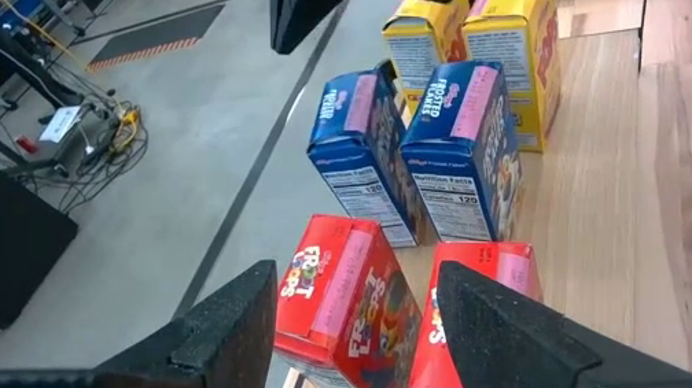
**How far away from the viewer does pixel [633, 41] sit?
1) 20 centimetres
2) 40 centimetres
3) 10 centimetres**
2

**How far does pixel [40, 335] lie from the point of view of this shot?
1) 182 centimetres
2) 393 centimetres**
1

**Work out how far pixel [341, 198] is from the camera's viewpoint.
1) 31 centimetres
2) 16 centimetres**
1

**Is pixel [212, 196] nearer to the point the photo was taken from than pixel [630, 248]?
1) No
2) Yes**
1

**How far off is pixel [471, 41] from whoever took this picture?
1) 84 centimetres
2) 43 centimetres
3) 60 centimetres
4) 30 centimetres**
4

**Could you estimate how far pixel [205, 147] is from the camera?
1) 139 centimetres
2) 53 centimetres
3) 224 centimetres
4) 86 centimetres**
3

